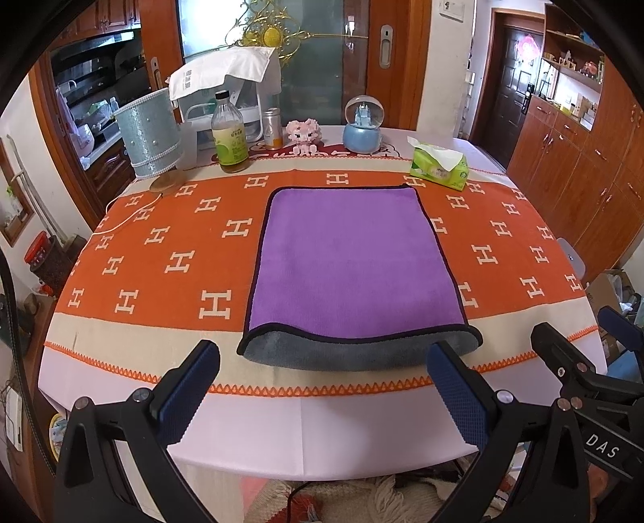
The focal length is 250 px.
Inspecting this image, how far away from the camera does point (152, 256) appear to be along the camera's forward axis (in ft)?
1.21

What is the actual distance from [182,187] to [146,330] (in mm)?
370

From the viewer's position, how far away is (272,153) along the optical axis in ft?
1.91

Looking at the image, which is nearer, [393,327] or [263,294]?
[393,327]

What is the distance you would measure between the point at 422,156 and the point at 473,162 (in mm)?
295

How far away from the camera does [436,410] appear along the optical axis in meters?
0.23

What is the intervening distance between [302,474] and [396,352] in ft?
0.56

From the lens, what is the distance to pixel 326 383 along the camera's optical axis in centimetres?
25.4

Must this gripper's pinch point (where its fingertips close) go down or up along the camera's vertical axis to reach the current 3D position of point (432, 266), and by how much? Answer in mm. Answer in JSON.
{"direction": "up", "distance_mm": 44}

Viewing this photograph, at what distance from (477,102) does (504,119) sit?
16.59 inches

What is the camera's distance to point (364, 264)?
35.0 centimetres

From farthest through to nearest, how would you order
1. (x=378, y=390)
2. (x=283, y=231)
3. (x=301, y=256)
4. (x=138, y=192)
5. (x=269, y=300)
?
1. (x=138, y=192)
2. (x=283, y=231)
3. (x=301, y=256)
4. (x=269, y=300)
5. (x=378, y=390)

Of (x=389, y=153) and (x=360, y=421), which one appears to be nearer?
(x=360, y=421)

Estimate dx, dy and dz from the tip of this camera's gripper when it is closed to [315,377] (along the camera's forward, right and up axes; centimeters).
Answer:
(12.8, -0.5, -8.1)

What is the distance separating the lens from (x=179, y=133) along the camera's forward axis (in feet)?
1.43

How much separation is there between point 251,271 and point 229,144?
317mm

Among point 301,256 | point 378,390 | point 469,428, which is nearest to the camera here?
point 469,428

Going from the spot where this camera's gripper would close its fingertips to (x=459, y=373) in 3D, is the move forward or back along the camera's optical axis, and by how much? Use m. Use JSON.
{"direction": "back", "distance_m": 0.051}

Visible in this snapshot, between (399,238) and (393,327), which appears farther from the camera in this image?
(399,238)

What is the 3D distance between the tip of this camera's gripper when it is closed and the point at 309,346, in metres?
0.14

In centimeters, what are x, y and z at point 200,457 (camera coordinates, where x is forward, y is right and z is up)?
(19.4, -13.3, -20.5)

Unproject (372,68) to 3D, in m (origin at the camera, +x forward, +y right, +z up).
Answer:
(0.580, 0.168, 0.655)

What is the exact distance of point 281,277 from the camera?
0.34m

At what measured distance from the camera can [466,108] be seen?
220.0 centimetres

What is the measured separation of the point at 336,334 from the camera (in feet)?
0.94

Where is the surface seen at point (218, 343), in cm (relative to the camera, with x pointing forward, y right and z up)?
(28.0, -12.6, -8.8)

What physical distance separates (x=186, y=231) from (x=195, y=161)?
287mm
